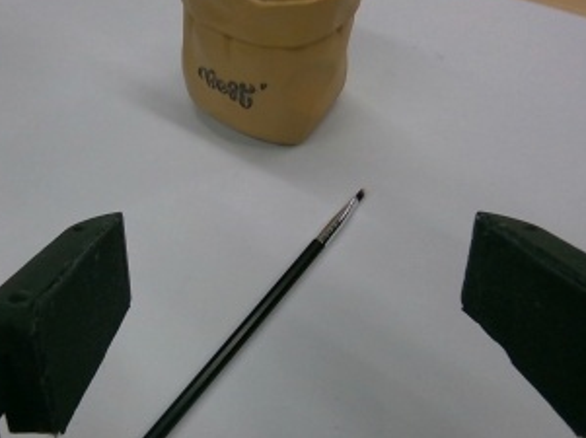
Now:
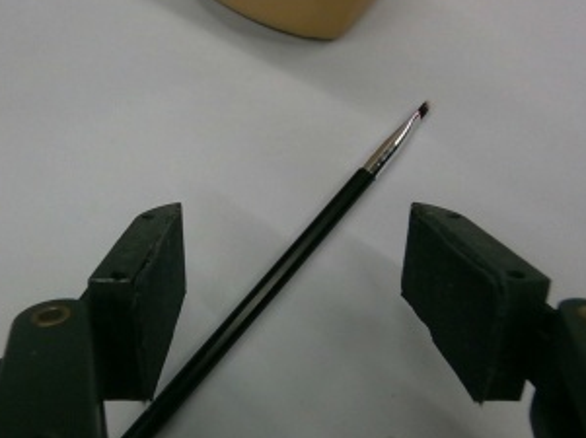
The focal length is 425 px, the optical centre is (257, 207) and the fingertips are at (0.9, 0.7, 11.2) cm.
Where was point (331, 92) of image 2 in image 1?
[295, 183]
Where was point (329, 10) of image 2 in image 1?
[291, 123]
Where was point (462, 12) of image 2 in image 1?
[392, 121]
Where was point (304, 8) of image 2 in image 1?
[274, 122]
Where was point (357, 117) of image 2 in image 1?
[313, 202]
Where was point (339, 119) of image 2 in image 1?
[300, 204]
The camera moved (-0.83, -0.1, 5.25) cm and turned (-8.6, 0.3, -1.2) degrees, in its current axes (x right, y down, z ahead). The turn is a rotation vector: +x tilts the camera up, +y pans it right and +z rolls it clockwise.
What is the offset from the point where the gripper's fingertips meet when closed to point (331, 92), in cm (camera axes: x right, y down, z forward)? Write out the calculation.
In image 1: (295, 183)
Lens distortion: small
Corrected for the turn = (295, 183) rotated by (8.6, -0.3, 1.2) degrees = (295, 119)
Parallax in x = 295 - 331 = -36 px
Pixels from centre = 295 - 257 = 38 px
Depth = (focal length * move right - pixels from centre * move ahead) / parallax = (425 * (-0.83) - 38 * 5.25) / (-36) = (-352.75 - 199.5) / (-36) = -552.25 / (-36) = 15.3 cm
Right of the camera = (x - centre x) * depth / focal length = (331 - 257) * 15.3 / 425 = 2.7 cm
Down from the camera = (y - centre y) * depth / focal length = (92 - 207) * 15.3 / 425 = -4.1 cm
Offset = (right, down, depth) - fingertips = (2.7, -4.1, 15.3) - (0.9, 0.7, 11.2) = (1.8, -4.8, 4.1) cm
Between the fingers? no
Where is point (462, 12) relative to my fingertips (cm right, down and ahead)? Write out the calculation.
In image 1: (392, 121)
Lens distortion: small
Corrected for the turn = (392, 121) rotated by (8.6, -0.3, 1.2) degrees = (398, 55)
Parallax in x = 398 - 462 = -64 px
Pixels from centre = 398 - 257 = 141 px
Depth = (focal length * move right - pixels from centre * move ahead) / parallax = (425 * (-0.83) - 141 * 5.25) / (-64) = (-352.75 - 740.25) / (-64) = -1093 / (-64) = 17.1 cm
Right of the camera = (x - centre x) * depth / focal length = (462 - 257) * 17.1 / 425 = 8.2 cm
Down from the camera = (y - centre y) * depth / focal length = (12 - 207) * 17.1 / 425 = -7.8 cm
Offset = (right, down, depth) - fingertips = (8.2, -7.8, 17.1) - (0.9, 0.7, 11.2) = (7.3, -8.5, 5.9) cm
Between the fingers? no
